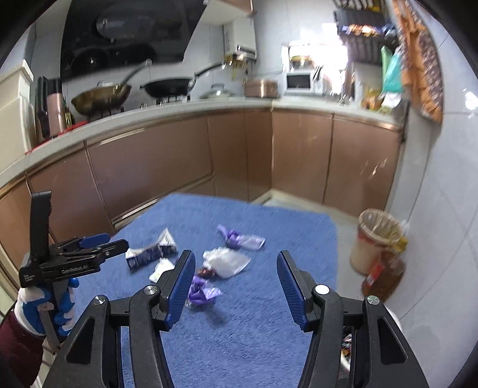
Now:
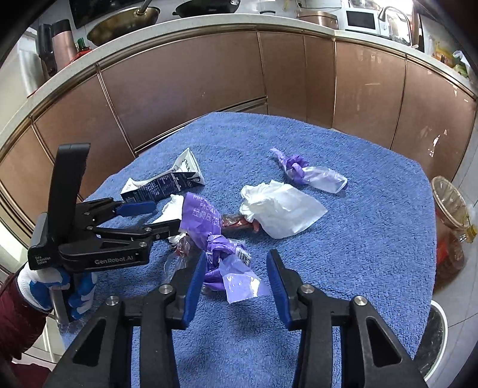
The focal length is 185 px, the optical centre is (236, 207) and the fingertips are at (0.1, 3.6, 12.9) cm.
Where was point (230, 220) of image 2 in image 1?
[199, 270]
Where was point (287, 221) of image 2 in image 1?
[229, 267]
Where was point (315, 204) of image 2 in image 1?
[243, 257]
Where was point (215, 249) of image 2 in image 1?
[195, 282]
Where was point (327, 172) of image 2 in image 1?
[252, 238]
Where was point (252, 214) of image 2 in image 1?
[210, 265]
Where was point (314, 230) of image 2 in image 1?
[246, 271]
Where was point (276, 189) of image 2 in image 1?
[222, 251]
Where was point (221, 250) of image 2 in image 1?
[198, 283]
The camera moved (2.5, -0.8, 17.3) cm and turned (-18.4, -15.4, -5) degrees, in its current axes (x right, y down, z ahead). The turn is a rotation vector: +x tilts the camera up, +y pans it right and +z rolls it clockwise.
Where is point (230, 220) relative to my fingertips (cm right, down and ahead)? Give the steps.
In image 1: (199, 270)
Lens distortion: too large to triangulate
Estimated depth ≈ 19.8 cm
Right of the camera = (x - centre x) · depth / focal length = (230 - 236) · 19.8 / 185 = -0.6 cm
Down from the camera = (y - centre y) · depth / focal length = (220 - 207) · 19.8 / 185 = 1.4 cm
Offset = (right, down, depth) - fingertips = (-0.6, 1.4, 19.8) - (0.1, 3.6, 12.9) = (-0.7, -2.2, 6.9) cm
Would closing now pinch that exact spot? no
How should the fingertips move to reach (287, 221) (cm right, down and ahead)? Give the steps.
In image 1: (229, 267)
Lens distortion: too large to triangulate
Estimated depth ≈ 18.1 cm
Right of the camera ≈ 5.2 cm
Down from the camera ≈ 1.4 cm
Offset = (right, down, depth) - fingertips = (5.2, 1.4, 18.1) - (0.1, 3.6, 12.9) = (5.1, -2.2, 5.2) cm
Would closing now pinch that exact spot? no
